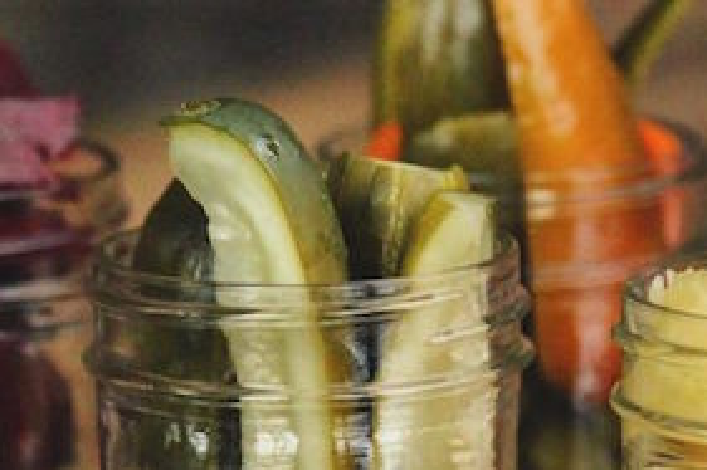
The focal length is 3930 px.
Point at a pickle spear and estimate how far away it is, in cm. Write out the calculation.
Pixel: (383, 207)
Edges: (348, 265), (411, 167)
Span in pixels = sqrt((411 - 348)^2 + (265 - 167)^2) = 117 px
True span: about 2.0 cm
Distance from the camera = focal length * true span / span in pixels = 3930 * 2.0 / 117 = 67.2 cm
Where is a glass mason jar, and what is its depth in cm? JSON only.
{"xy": [577, 415], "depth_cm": 75.9}
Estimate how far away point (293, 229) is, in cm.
64.0
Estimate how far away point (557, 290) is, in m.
0.754
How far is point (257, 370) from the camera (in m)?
0.653
